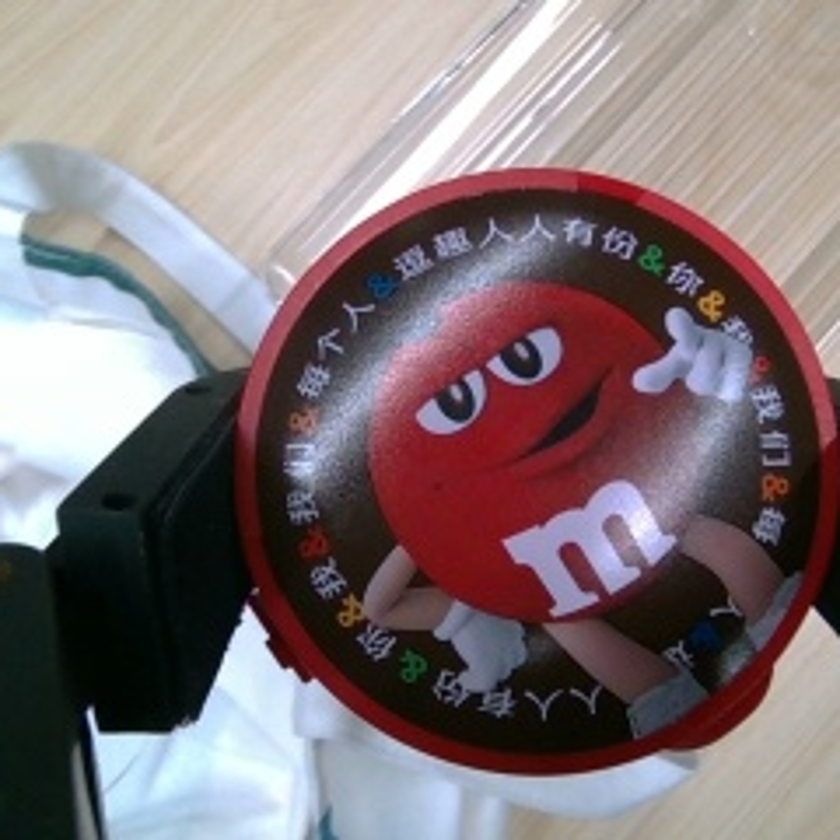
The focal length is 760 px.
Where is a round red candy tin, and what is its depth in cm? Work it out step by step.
Position in the image: (537, 456)
Edge pixels: (509, 171), (564, 771)
Size in the image = √((564 − 509)² + (771 − 171)²) = 603 px
Actual size ≈ 6.6 cm
Distance = focal length × actual size ÷ size in the image = 760 × 6.6 ÷ 603 = 8.3 cm
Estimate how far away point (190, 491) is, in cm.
7.4
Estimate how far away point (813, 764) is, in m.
0.280
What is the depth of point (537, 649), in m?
0.084
